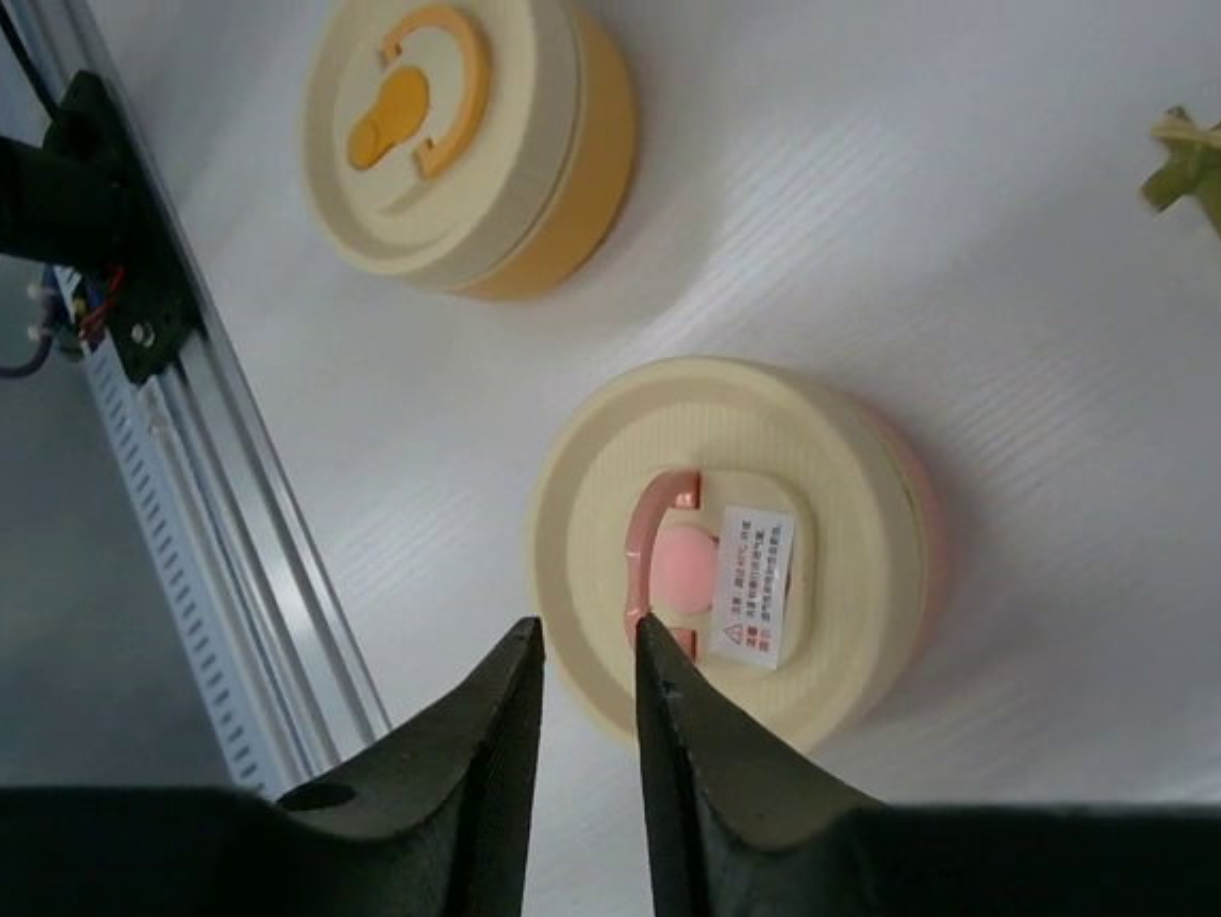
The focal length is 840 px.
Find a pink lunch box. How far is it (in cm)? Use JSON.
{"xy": [724, 558], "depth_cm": 21.9}
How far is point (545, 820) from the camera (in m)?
0.34
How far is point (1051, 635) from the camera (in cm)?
23.6
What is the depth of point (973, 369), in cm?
24.5
